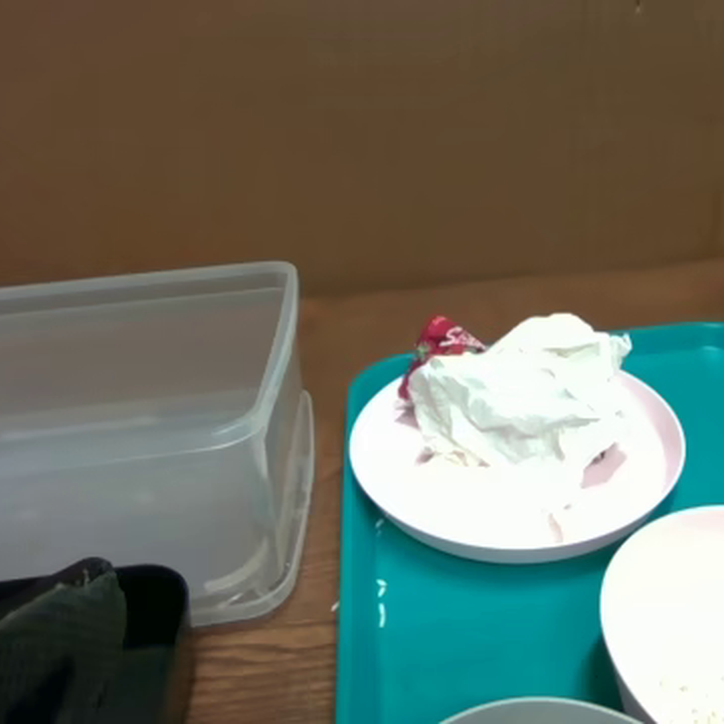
### Between the plate located at x=443, y=501 and the teal tray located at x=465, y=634, which sits closer to the tool tip?
Go with the teal tray.

